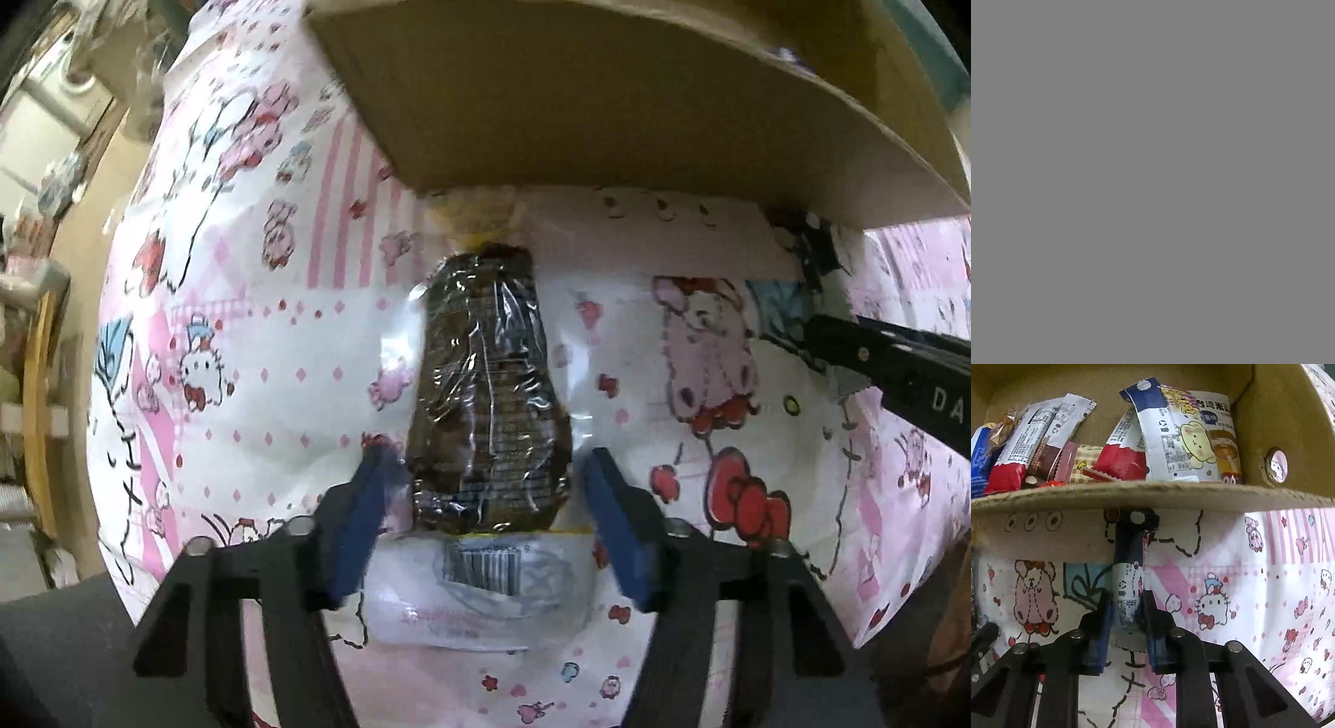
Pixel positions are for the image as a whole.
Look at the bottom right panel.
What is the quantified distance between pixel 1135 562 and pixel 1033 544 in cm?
8.3

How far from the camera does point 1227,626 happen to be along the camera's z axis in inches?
4.59

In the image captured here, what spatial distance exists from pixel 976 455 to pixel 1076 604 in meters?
0.150

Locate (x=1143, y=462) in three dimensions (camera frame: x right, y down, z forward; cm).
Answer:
(-0.4, -4.9, 10.4)

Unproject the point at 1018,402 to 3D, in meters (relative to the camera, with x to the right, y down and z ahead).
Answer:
(-0.137, -0.160, 0.122)

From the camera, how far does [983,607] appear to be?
11.4 cm

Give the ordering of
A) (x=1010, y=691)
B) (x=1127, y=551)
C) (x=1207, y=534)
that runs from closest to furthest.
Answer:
1. (x=1010, y=691)
2. (x=1127, y=551)
3. (x=1207, y=534)

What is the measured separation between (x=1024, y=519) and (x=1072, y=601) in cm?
7.8

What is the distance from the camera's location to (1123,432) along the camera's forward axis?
0.106 meters

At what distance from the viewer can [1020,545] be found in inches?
4.95

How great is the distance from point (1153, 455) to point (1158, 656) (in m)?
0.095

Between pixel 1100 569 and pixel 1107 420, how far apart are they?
118 mm

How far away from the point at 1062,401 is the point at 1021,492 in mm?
138

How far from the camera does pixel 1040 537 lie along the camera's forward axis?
0.418ft

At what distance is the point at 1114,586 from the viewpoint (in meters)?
0.110

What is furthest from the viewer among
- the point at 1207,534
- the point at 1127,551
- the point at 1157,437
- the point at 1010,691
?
the point at 1207,534

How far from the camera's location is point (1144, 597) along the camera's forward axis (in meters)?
0.110

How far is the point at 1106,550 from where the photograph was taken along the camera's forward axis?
0.128 meters

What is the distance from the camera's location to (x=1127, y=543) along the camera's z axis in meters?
0.113

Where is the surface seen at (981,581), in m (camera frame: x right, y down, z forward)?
(-0.153, 0.032, 0.118)

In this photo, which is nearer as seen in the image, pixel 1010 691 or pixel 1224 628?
pixel 1010 691

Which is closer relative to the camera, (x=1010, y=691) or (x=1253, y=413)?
(x=1010, y=691)

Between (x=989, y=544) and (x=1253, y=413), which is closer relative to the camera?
(x=1253, y=413)
